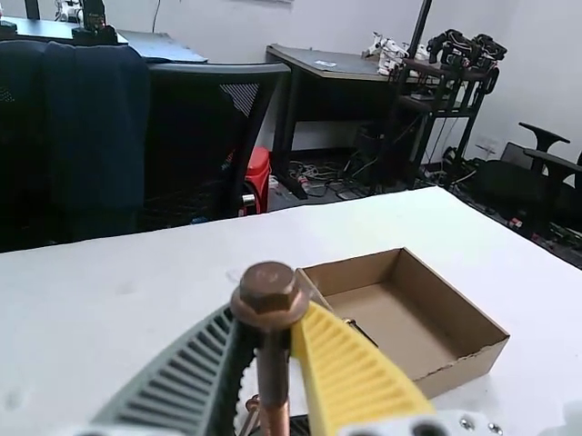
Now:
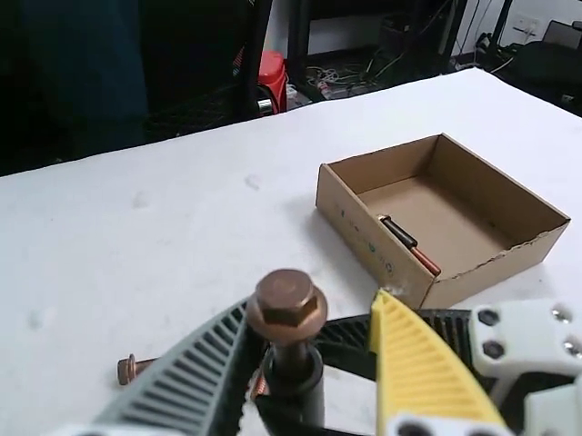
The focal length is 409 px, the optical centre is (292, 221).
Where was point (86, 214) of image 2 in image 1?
[75, 298]
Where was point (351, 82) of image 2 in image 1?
[329, 178]
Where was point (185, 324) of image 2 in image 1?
hidden
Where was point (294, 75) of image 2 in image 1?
[277, 168]
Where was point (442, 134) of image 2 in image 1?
[403, 248]
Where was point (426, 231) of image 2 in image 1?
[387, 335]
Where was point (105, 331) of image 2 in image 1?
[82, 416]
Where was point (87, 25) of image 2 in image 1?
[101, 126]
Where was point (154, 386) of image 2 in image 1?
on the gripper
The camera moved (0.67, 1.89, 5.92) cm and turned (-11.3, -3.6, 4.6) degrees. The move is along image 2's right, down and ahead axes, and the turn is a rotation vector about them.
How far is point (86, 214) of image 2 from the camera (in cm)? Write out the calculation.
In image 1: (75, 298)
Lens distortion: small
Without the rotation = (75, 298) rotated by (11.3, 3.6, -4.6) degrees = (114, 231)
Parallax in x = 114 - 86 = 28 px
Pixels from centre = 114 - 292 = -178 px
Depth = (focal length * move right - pixels from centre * move ahead) / parallax = (409 * 0.67 - (-178) * 5.92) / 28 = (274.03 - (-1053.76)) / 28 = 1327.79 / 28 = 47.4 cm
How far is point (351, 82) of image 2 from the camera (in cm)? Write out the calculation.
In image 1: (329, 178)
Lens distortion: small
Without the rotation = (329, 178) rotated by (11.3, 3.6, -4.6) degrees = (350, 89)
Parallax in y = 89 - 82 = 7 px, too small to triangulate
Depth by eye ≈ 252.3 cm
